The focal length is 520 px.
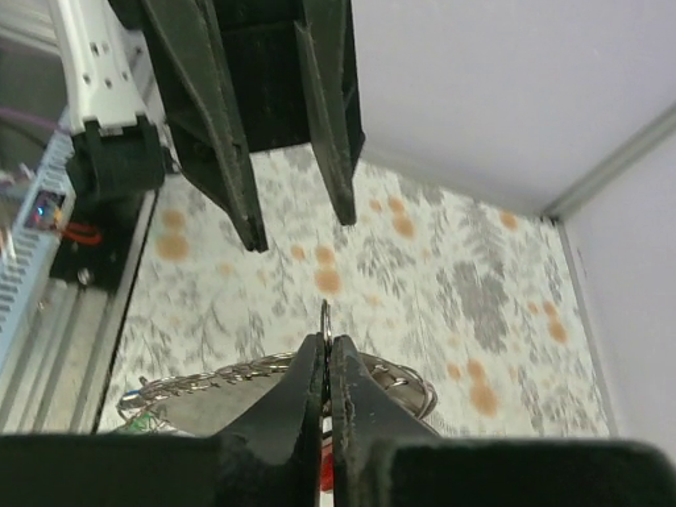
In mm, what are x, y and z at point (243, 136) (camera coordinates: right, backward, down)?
(-30, -166, -37)

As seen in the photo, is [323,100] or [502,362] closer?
[323,100]

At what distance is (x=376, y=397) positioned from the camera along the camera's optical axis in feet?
0.311

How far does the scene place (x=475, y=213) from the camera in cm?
89.5

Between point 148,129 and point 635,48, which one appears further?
point 635,48

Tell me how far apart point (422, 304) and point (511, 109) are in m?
0.359

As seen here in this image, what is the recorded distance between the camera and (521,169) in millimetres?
947

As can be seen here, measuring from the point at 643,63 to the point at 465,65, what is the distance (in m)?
0.258

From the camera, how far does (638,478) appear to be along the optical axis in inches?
1.26

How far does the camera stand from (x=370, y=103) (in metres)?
0.841

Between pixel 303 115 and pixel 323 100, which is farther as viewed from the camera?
pixel 303 115

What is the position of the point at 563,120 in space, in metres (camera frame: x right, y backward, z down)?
(0.368, -0.855, -0.217)

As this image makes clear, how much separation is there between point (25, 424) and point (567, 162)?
90.0cm

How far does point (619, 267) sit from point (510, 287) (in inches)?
7.88

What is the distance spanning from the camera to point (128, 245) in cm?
58.2

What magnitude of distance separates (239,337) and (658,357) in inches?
24.25

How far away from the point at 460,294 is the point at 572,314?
235 mm

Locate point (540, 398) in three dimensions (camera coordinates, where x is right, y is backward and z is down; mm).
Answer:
(293, -735, 210)

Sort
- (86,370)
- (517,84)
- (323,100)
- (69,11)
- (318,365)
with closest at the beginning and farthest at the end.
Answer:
(318,365) → (323,100) → (69,11) → (86,370) → (517,84)

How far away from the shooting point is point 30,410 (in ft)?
1.508

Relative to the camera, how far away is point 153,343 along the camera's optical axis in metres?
0.541

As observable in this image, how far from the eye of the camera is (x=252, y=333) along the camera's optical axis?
595mm

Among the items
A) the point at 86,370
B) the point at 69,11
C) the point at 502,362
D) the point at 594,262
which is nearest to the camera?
the point at 69,11
